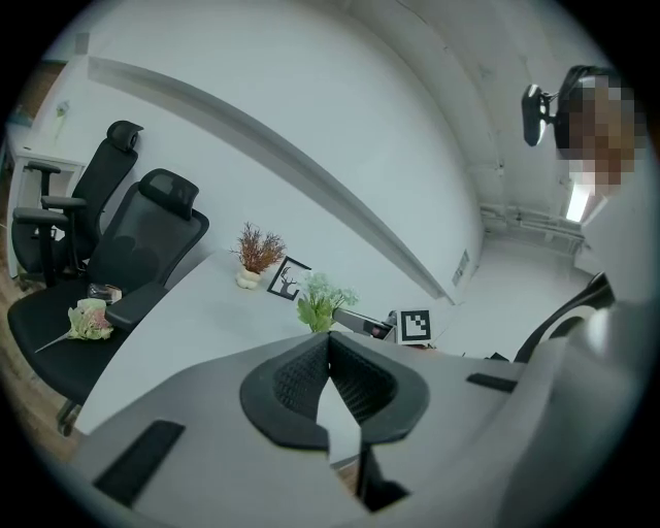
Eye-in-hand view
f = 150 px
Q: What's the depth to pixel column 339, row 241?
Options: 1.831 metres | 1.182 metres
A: 1.182 metres
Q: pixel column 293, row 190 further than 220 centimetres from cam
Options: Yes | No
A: No
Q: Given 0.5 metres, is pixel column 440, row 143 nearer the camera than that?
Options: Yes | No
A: No
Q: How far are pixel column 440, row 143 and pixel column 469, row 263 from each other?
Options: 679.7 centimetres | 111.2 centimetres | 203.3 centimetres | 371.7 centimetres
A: 203.3 centimetres
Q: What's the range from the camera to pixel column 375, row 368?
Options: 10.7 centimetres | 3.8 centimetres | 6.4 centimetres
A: 6.4 centimetres
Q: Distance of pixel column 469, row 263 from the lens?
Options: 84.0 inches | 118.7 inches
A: 84.0 inches
